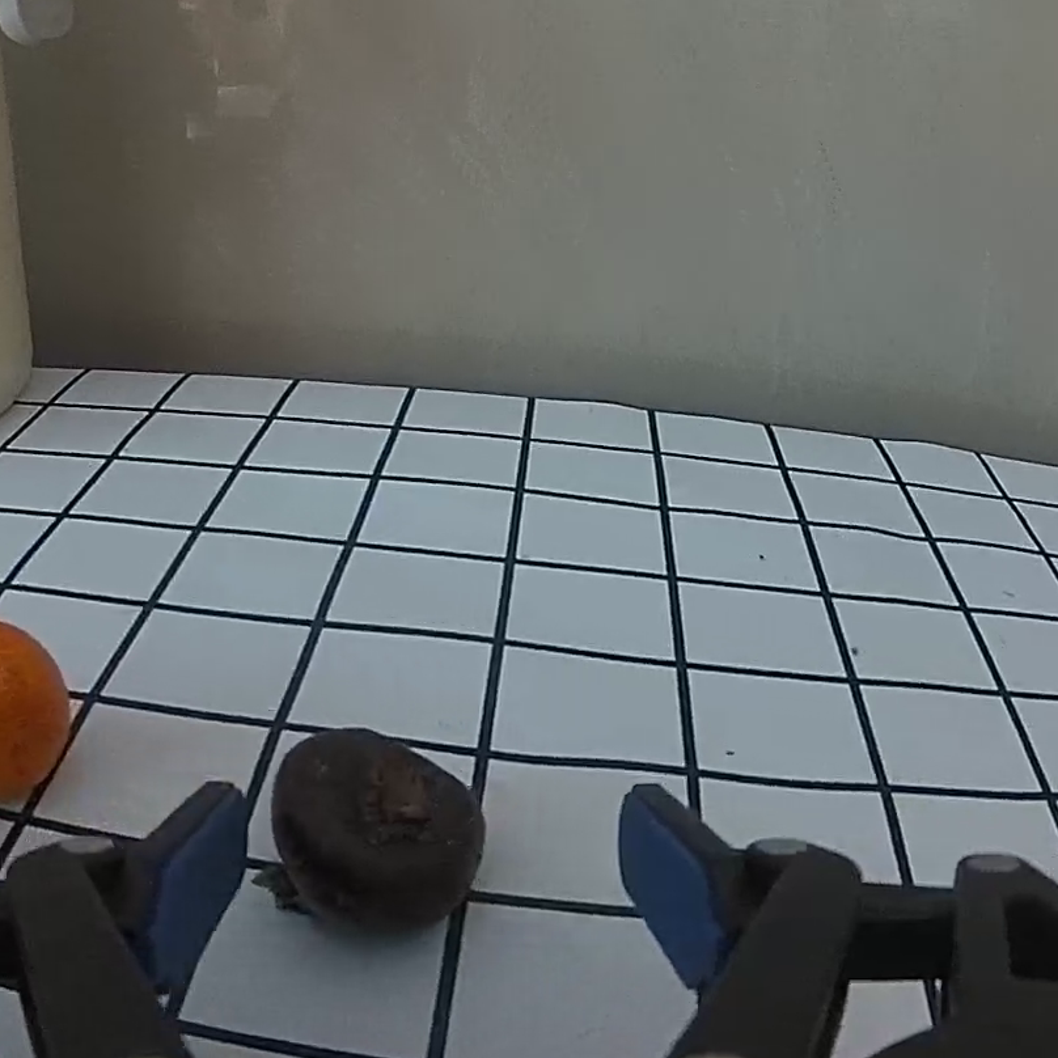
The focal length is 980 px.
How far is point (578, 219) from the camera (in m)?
0.369
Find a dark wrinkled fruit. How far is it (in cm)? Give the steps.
Location: (376, 825)
Edges: (269, 806), (480, 860)
Apparent size = √((480 - 269)² + (860 - 806)²) = 218 px
Real size ≈ 4.0 cm
Distance = focal length · real size / apparent size = 980 · 4.0 / 218 = 18.0 cm
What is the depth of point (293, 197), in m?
0.380
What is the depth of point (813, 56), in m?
0.318
